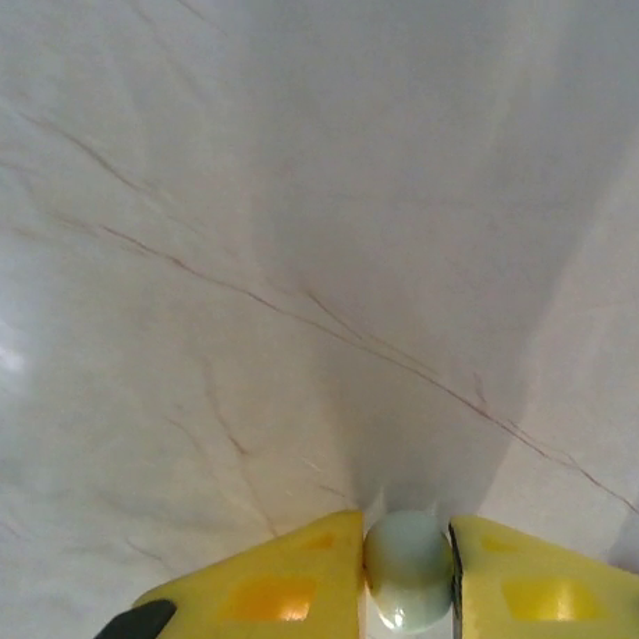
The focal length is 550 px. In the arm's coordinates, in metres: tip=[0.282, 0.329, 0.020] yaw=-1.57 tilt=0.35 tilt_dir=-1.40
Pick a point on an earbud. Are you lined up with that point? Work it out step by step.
Earbud: pixel (408, 568)
Going straight down, the gripper lands at: (408, 542)
Offset right in the picture ≈ -0.003 m
Offset up in the picture ≈ 0.004 m
Picture right, in the arm's axes = (cos(yaw), sin(yaw)) = (cos(-1.57), sin(-1.57)) = (0.001, -1.000)
Picture up, in the arm's axes = (-sin(yaw), cos(yaw)) = (1.000, 0.001)
Move = offset right · picture right + offset up · picture up = -0.003 · (0.001, -1.000) + 0.004 · (1.000, 0.001) = (0.004, 0.003) m
Goal = tip + move = (0.282, 0.329) + (0.004, 0.003) = (0.286, 0.332) m
Length of the move = √(0.004² + 0.003²) = 0.005 m
Lined up (within 0.02 m)? 0.005 < 0.02, so yes
